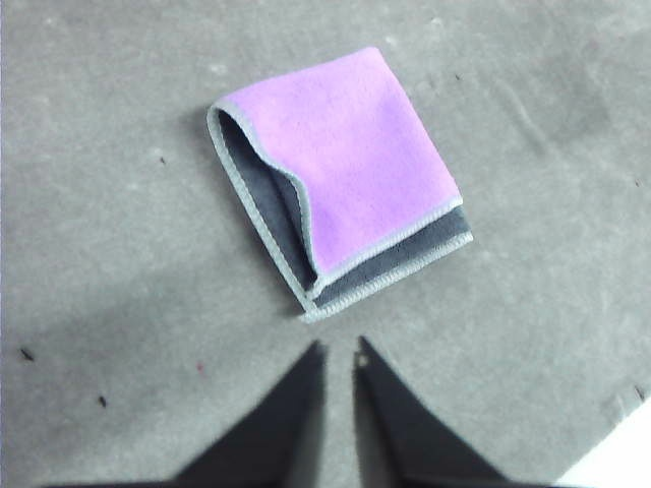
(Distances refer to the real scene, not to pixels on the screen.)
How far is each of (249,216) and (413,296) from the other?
0.108 m

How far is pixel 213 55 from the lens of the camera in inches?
11.14

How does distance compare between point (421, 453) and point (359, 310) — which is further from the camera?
point (359, 310)

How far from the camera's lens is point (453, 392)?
0.268m

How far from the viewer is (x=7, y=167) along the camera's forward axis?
0.746ft

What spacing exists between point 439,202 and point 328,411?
13.7 centimetres

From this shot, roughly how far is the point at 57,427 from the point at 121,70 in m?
0.187

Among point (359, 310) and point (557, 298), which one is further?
point (557, 298)

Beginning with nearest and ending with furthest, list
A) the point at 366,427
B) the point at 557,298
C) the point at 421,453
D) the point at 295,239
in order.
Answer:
the point at 421,453
the point at 366,427
the point at 295,239
the point at 557,298

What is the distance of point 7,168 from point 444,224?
238 millimetres

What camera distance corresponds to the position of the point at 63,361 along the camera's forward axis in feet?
0.691

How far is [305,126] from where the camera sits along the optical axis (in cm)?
26.1

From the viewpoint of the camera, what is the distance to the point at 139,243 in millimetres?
237

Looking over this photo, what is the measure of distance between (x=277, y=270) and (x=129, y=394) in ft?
0.304

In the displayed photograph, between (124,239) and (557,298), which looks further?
(557,298)

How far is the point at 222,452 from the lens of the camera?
7.5cm

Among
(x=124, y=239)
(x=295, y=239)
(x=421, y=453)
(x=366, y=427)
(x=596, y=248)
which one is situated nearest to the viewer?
(x=421, y=453)

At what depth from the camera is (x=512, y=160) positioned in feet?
1.100

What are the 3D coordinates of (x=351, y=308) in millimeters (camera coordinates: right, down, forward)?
(7, 37, 263)

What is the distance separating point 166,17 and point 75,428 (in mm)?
231

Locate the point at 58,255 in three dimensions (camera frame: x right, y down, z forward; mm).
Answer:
(-134, 6, 223)

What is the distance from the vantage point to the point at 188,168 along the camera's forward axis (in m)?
0.257

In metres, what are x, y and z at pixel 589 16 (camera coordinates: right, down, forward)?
(0.227, -0.205, 0.419)
